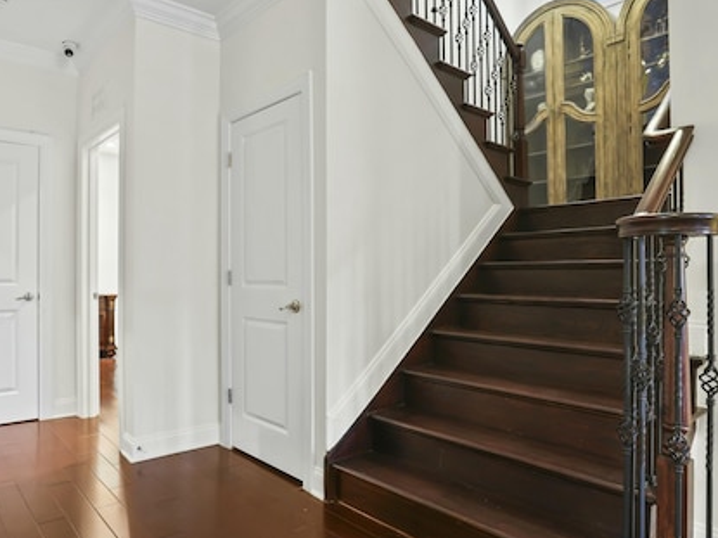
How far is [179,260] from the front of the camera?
10.5 ft

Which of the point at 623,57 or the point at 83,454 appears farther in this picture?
the point at 623,57

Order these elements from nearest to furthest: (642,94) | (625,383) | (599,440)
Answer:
(625,383) < (599,440) < (642,94)

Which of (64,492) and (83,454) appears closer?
(64,492)

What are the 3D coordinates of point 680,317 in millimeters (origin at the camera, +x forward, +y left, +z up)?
(1734, -916, -140)

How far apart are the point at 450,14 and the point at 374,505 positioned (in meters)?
3.12

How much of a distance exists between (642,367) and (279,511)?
1.61m

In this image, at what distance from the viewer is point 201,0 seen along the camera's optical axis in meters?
3.11

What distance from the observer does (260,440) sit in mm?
3058

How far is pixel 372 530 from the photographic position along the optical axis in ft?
7.63

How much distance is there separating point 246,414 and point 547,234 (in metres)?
2.07

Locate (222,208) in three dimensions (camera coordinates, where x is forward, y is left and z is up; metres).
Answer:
(3.33, 0.86, 0.38)

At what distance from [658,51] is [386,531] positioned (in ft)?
13.0

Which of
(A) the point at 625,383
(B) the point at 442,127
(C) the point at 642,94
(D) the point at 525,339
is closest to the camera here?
(A) the point at 625,383

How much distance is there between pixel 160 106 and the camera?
3113 mm

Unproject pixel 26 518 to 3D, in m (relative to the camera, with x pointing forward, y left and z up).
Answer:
(2.23, 1.46, -1.10)

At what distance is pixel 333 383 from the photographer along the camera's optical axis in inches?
105

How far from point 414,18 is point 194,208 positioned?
1.68m

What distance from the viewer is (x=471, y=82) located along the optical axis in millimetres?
3932

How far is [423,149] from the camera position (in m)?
3.21

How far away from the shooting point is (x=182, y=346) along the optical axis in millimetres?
3201

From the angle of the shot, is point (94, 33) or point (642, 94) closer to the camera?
point (94, 33)

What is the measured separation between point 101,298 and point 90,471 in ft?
12.6
